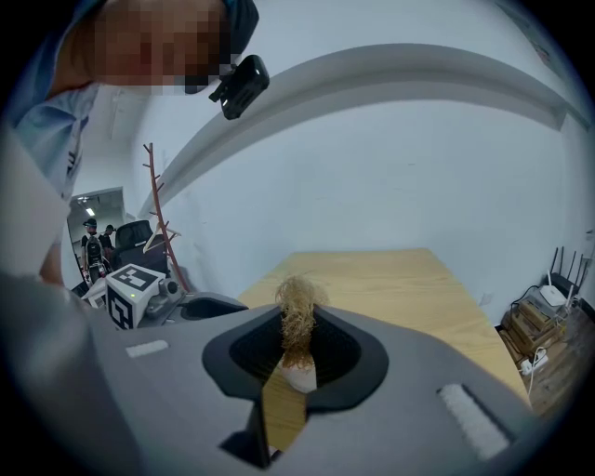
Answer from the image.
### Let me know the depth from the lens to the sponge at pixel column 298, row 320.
Around 8.7 centimetres.

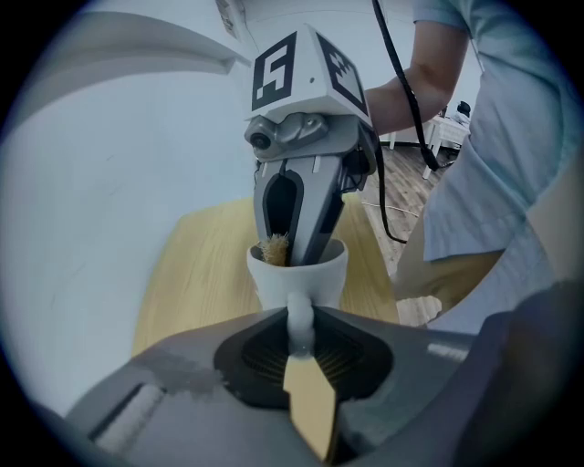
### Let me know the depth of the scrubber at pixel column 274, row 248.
Around 11.0 centimetres.

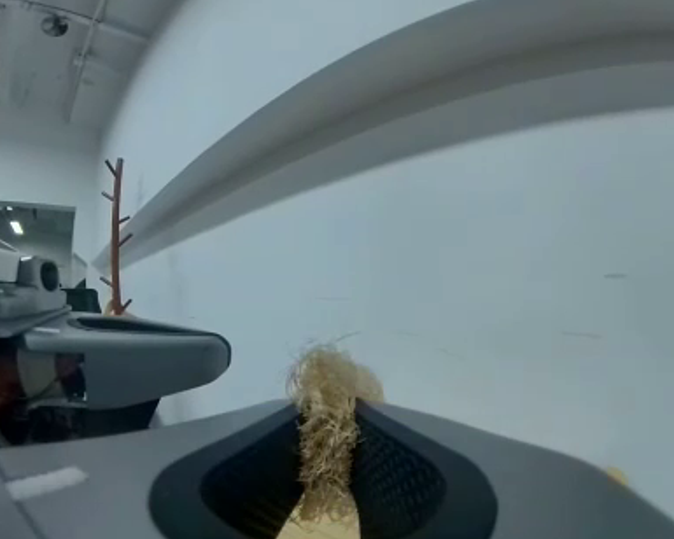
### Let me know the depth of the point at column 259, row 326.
Around 74.4 centimetres.

